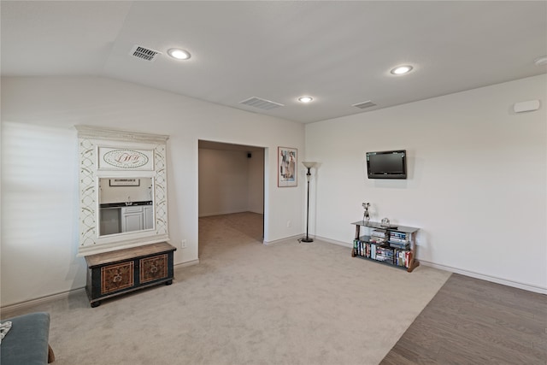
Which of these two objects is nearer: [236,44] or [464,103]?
[236,44]

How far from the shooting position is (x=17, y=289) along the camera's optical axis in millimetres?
2564

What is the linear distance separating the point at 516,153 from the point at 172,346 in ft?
14.8

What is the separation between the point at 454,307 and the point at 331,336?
62.1 inches

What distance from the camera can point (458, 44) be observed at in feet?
7.26

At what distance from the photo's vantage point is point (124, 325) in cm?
231

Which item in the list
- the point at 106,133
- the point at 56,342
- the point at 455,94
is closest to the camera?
the point at 56,342

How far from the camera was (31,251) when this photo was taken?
8.63 feet

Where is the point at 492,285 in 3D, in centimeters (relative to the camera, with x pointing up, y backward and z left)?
(-137, -321, -294)

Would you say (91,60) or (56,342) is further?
(91,60)

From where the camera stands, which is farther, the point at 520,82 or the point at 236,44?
the point at 520,82

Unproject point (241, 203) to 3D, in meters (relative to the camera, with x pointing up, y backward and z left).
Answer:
(-0.85, -9.56, 1.28)

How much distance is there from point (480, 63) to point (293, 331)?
3423 mm

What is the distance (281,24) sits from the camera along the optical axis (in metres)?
1.89

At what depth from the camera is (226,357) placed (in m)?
1.92

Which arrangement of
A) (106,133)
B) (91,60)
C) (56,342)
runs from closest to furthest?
(56,342)
(91,60)
(106,133)

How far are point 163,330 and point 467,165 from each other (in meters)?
4.36

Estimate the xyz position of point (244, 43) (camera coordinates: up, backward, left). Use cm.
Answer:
(127, -218, 27)

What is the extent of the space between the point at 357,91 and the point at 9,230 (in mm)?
4497

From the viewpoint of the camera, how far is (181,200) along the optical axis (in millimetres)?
3740

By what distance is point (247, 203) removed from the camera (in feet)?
32.0

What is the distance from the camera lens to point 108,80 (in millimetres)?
3049

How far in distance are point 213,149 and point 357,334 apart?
7551mm
